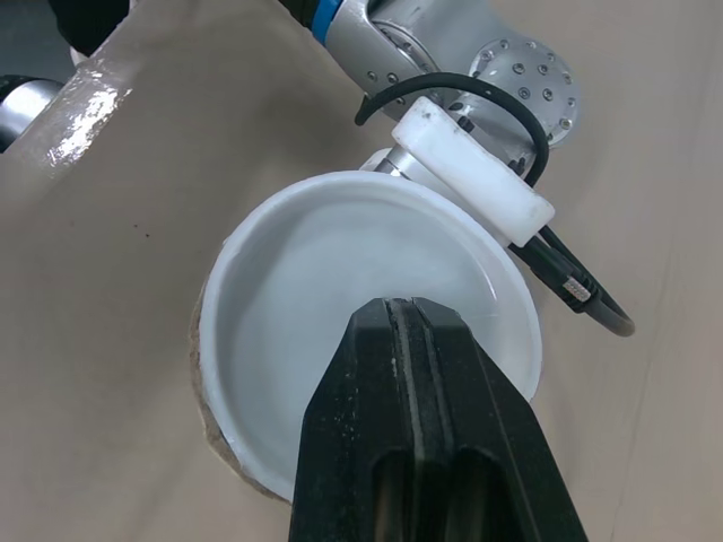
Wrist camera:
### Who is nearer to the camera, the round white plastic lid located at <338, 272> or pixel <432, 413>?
Pixel <432, 413> is nearer.

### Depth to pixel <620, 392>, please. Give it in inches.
Estimated at 10.4 in.

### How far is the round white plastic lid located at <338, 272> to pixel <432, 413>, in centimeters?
Roughly 4.8 cm in a straight line.

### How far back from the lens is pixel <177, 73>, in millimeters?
Depth: 231 mm.

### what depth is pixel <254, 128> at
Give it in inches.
About 9.3 in from the camera.

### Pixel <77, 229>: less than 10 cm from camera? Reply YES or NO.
NO

